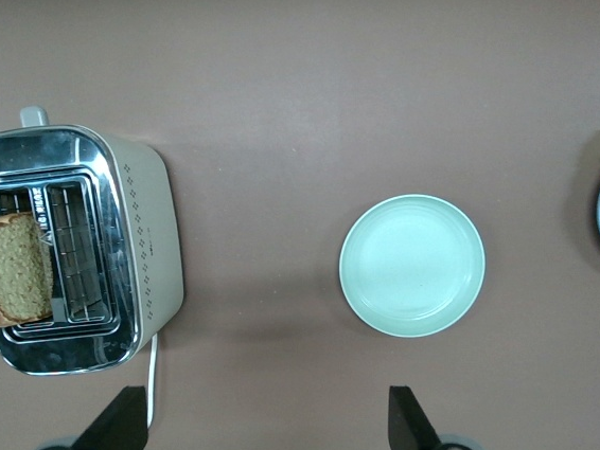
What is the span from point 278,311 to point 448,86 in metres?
0.391

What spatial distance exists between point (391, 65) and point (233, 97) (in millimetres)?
218

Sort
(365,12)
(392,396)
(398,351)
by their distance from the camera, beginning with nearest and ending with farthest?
(392,396) → (365,12) → (398,351)

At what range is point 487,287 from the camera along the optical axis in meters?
0.586

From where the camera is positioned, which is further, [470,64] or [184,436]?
[184,436]

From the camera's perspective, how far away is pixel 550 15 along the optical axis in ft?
1.820

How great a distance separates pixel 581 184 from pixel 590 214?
45mm

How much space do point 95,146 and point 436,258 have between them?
445 millimetres

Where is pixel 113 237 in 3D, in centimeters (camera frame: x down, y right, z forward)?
(1.3, -18.2, 39.7)

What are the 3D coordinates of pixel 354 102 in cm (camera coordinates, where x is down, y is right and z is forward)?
(-16.7, 7.4, 56.4)

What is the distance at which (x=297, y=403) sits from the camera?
600 mm

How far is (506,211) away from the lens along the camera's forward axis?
22.69 inches

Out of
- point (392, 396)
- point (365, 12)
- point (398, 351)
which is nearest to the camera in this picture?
point (392, 396)

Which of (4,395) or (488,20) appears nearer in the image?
(488,20)

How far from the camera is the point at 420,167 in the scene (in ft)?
1.875

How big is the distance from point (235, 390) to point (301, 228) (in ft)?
0.854

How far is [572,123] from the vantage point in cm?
56.6

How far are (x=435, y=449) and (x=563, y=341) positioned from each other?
605 millimetres

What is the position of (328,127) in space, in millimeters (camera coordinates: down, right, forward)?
(-133, 38, 567)

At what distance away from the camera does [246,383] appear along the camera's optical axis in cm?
59.7

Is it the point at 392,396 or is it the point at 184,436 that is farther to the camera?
the point at 184,436

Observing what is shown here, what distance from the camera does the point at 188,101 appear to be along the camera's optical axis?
564 mm

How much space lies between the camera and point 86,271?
1.391 ft
